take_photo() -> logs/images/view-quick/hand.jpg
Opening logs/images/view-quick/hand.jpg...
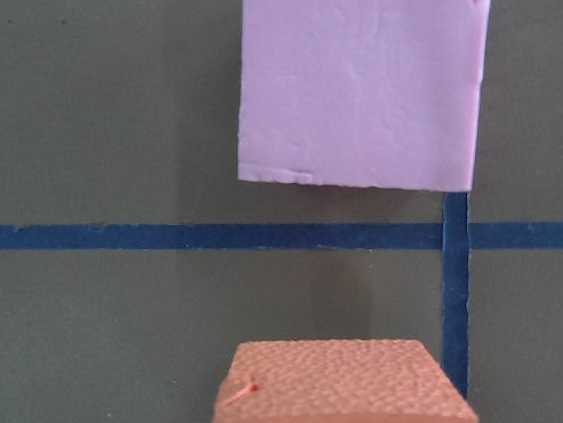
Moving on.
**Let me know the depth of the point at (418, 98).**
roughly 13.0 centimetres

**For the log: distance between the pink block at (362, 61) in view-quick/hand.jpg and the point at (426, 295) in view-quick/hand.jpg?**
roughly 9.9 centimetres

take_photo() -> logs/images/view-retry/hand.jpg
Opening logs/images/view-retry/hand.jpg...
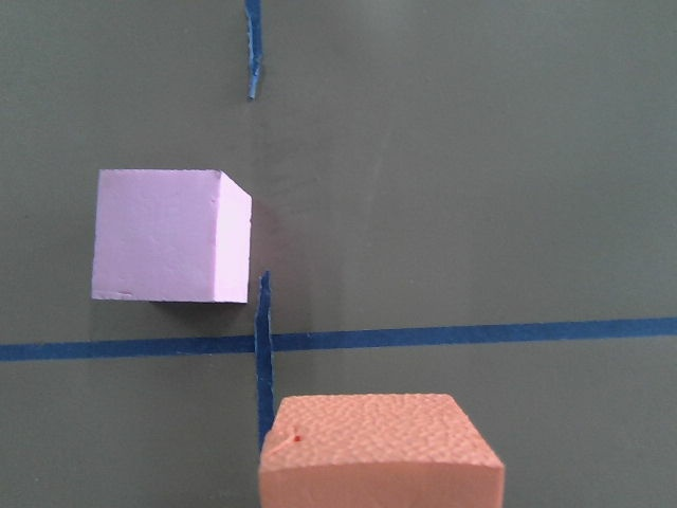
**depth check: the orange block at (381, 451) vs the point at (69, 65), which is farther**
the point at (69, 65)

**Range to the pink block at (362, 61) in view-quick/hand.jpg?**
roughly 13.0 centimetres

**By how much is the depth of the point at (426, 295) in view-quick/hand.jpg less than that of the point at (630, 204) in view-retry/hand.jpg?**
8.5 centimetres

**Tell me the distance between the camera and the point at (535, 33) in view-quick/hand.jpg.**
roughly 17.9 centimetres

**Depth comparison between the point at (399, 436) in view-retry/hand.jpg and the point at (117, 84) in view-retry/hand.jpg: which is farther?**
the point at (117, 84) in view-retry/hand.jpg

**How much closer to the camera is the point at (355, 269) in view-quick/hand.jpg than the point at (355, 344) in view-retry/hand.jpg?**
8.2 centimetres

